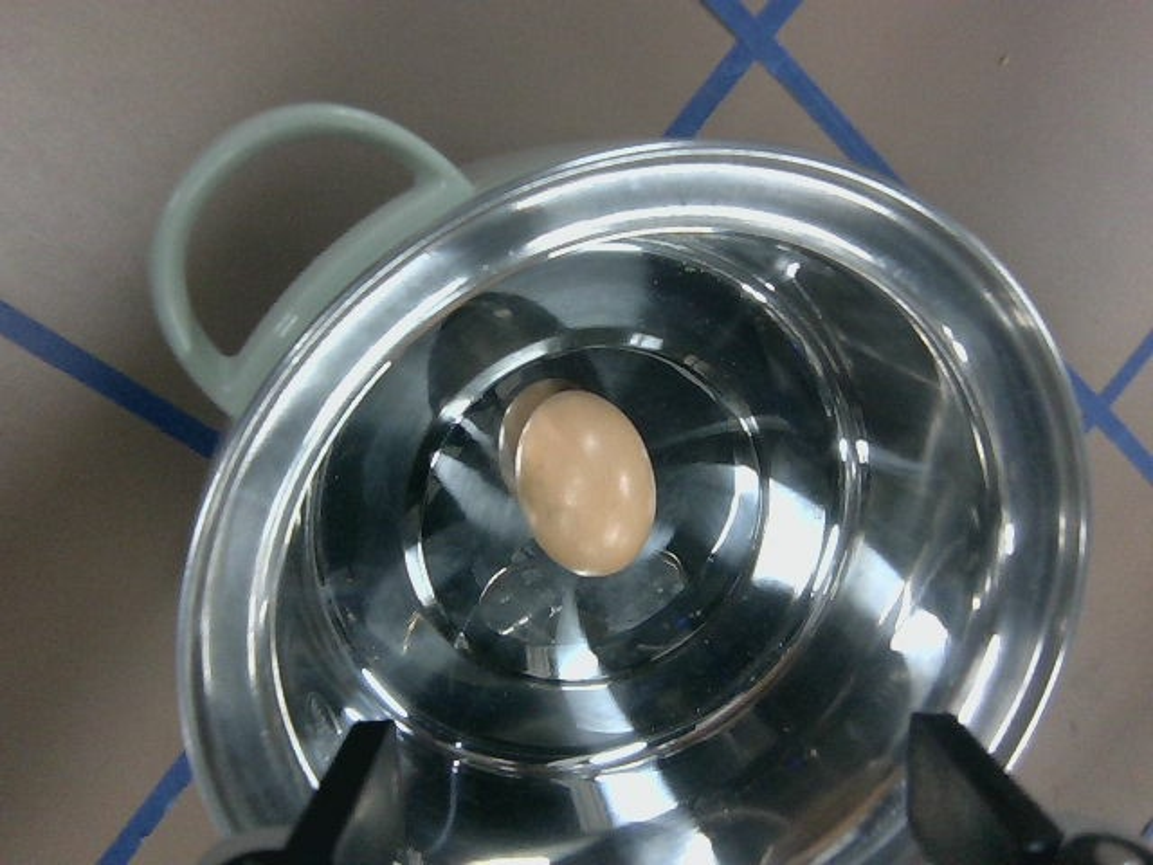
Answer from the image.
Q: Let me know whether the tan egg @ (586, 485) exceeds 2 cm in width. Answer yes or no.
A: yes
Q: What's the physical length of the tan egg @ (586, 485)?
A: Roughly 5.6 cm.
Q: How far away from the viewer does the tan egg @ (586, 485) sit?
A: It's 24.1 cm away.
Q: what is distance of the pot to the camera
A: Roughly 28.2 cm.
